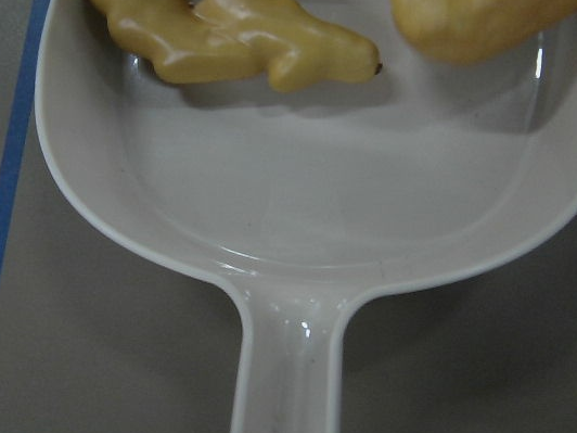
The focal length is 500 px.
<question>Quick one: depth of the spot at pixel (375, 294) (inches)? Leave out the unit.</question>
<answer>6.1</answer>
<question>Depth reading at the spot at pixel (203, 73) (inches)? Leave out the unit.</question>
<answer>8.3</answer>
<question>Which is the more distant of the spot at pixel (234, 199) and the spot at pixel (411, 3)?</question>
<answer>spot at pixel (234, 199)</answer>
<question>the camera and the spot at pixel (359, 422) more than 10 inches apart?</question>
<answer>No</answer>
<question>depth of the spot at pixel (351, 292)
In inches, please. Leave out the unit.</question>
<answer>6.3</answer>
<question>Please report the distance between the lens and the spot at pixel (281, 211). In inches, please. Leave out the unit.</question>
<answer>8.8</answer>
